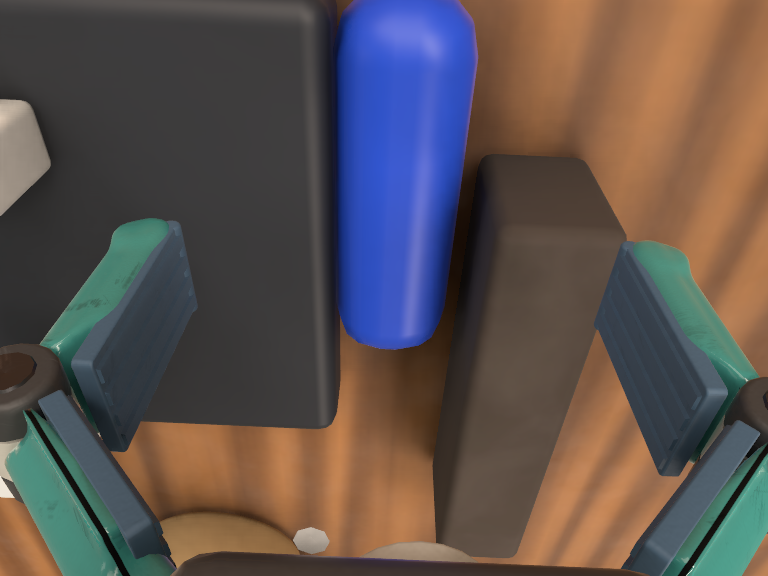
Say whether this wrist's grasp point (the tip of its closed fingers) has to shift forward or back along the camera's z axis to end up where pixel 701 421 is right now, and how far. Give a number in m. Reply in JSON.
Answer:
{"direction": "back", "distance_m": 0.038}

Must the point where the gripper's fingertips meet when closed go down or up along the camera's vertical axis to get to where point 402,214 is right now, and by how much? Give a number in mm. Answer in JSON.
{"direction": "up", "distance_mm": 19}

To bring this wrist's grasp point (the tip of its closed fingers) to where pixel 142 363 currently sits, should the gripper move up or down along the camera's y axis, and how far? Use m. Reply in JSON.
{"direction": "down", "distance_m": 0.018}

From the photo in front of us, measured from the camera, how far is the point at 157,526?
0.076 meters

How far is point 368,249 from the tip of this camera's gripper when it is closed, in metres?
0.056

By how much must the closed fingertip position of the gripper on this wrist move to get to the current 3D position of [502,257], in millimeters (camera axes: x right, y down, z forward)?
(32, -5, 39)

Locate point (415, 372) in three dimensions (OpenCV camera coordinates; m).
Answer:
(0.015, 0.041, 0.284)

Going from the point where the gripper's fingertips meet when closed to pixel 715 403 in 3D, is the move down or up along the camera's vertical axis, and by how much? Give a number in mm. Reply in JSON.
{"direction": "down", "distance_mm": 23}

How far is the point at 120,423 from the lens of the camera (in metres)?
0.104

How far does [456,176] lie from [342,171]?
0.116ft

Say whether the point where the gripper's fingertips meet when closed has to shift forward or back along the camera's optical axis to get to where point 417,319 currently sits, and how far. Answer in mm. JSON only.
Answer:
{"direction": "forward", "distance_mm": 73}

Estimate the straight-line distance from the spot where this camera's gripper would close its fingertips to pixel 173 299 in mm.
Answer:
50

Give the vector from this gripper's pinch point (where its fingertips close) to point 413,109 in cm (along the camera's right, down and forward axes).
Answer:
(0.5, -4.5, 2.4)

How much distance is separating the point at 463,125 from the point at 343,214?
1.87 inches

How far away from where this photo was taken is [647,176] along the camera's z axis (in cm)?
21.7

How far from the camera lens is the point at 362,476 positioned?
33.9 centimetres

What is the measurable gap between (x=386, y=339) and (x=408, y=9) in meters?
0.111

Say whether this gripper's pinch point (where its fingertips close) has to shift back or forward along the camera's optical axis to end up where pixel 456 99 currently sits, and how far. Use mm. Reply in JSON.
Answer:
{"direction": "forward", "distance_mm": 27}

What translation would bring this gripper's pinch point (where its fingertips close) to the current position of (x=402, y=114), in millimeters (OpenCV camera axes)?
(2, -44, 25)

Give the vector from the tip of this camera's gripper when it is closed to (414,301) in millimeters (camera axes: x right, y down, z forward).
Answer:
(7, 8, 68)
